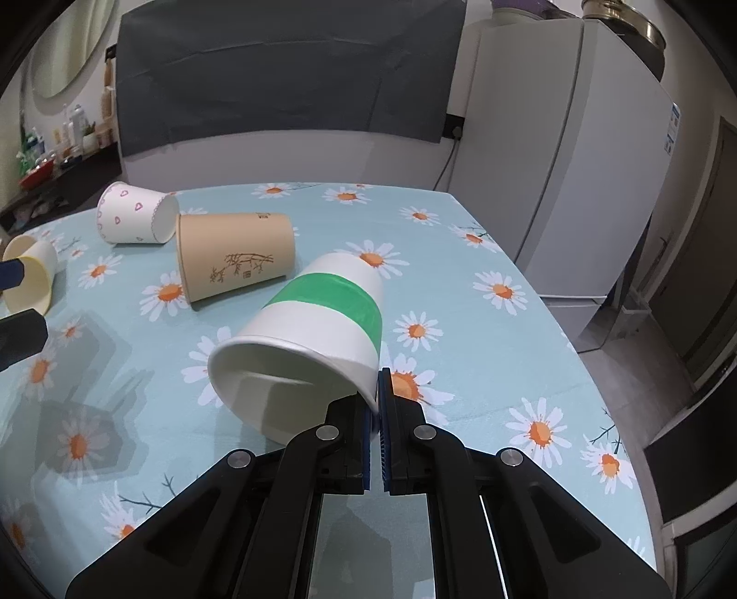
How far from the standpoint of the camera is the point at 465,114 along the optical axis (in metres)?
0.757

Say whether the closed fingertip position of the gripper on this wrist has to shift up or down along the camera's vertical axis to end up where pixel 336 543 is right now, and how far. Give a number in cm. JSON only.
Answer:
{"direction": "down", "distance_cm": 7.5}

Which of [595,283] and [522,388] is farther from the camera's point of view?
[595,283]

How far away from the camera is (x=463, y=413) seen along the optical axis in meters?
0.161

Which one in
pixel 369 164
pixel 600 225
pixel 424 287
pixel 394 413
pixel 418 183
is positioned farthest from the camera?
pixel 418 183

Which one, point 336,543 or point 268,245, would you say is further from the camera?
point 268,245

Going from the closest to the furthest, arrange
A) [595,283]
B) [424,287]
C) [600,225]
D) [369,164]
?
[424,287] < [600,225] < [595,283] < [369,164]

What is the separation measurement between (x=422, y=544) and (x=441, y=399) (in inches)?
3.54

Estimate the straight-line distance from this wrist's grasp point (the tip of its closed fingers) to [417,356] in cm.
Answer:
6.9

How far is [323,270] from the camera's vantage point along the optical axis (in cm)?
14.1

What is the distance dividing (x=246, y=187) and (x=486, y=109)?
0.728 m

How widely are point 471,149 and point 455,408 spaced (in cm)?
87.0

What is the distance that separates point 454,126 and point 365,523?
103.6 centimetres

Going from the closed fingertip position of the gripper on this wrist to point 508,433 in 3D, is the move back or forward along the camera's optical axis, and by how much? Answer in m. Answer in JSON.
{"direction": "forward", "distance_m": 0.022}

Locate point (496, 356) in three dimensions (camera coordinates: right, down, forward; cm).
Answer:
(9.8, 3.8, 19.7)

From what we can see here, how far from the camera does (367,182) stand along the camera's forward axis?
3.004 ft

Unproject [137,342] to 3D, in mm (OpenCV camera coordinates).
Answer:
(-172, 26, 159)

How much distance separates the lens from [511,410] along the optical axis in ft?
0.537

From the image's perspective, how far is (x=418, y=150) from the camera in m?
0.850

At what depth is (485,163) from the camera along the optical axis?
702 mm

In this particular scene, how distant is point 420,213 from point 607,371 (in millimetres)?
1568

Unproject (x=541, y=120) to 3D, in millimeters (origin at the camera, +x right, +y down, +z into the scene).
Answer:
(392, -417, 444)

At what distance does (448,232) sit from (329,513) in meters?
0.317

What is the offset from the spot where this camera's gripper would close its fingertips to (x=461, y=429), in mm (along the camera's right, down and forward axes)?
(55, 37, 23)

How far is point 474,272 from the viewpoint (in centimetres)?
27.5

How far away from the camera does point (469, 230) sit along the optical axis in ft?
1.143
